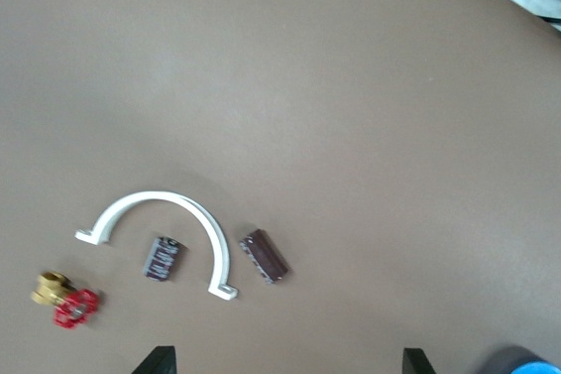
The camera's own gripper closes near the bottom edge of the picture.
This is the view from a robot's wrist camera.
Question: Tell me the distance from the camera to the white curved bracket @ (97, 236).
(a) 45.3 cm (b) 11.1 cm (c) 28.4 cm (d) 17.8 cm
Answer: a

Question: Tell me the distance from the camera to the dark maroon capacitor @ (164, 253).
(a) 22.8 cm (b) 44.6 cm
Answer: b

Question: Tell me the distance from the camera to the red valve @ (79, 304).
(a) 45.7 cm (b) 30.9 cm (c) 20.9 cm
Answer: a

